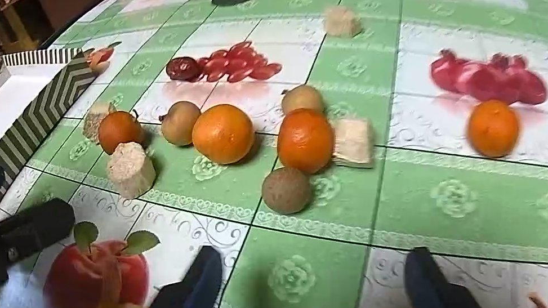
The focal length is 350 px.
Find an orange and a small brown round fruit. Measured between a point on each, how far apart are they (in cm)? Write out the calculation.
Orange: pixel (223, 129), depth ≈ 17.4 cm
Small brown round fruit: pixel (179, 121), depth ≈ 19.2 cm
Gap across the image ≈ 3.3 cm
Depth gap = 19.2 - 17.4 = 1.8 cm
Distance = sqrt(gap across the image^2 + depth gap^2) = sqrt(3.3^2 + 1.8^2) = 3.8 cm
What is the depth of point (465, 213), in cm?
15.4
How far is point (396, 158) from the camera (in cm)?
18.1
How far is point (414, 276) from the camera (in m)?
0.104
